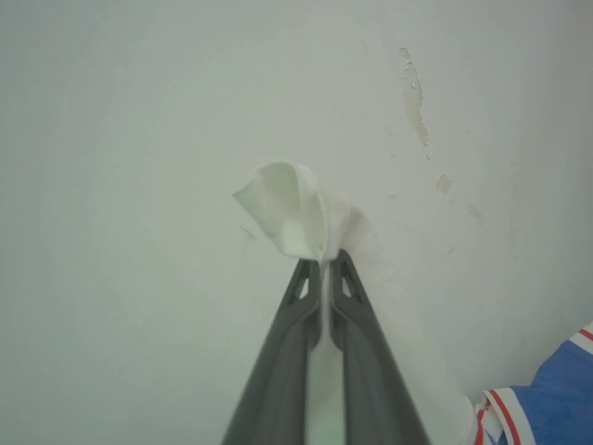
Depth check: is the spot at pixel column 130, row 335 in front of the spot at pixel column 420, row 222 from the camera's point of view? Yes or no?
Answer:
yes
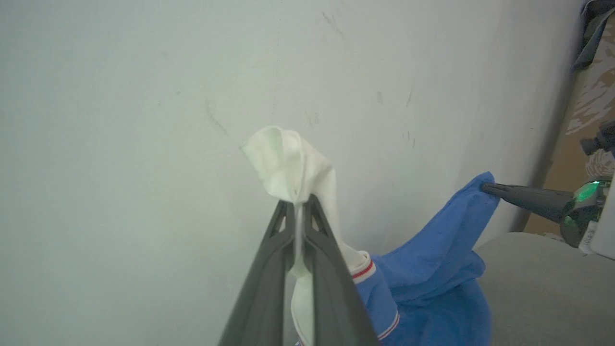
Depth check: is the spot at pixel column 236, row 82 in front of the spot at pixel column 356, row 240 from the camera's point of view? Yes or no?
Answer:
yes
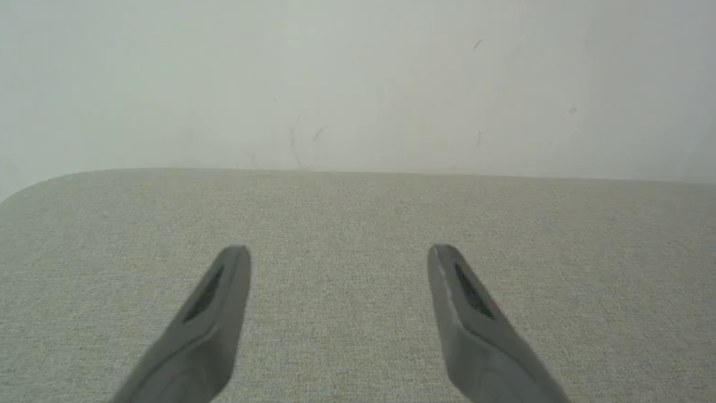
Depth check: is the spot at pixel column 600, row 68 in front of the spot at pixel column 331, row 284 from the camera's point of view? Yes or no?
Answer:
no
